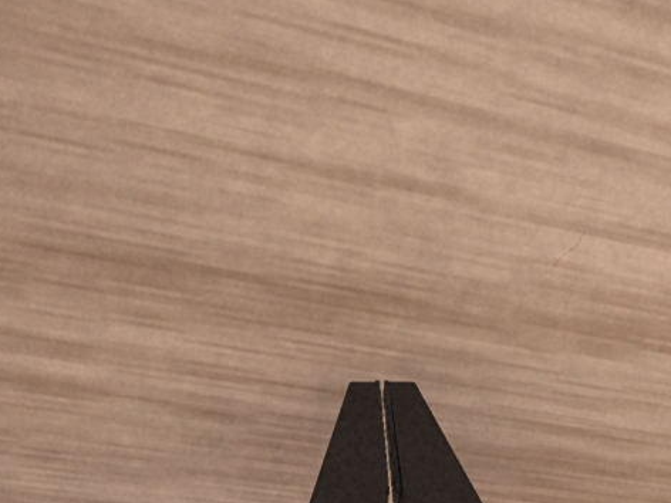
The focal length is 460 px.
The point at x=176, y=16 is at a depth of 8.9 cm.
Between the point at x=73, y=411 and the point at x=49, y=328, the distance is 2.2 cm.
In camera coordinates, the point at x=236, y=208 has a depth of 10.1 cm.
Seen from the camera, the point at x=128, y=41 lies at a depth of 9.0 cm.
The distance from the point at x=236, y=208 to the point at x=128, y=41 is 3.7 cm.
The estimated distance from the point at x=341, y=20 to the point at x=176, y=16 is 3.1 cm.
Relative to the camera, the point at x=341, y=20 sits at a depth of 9.0 cm.
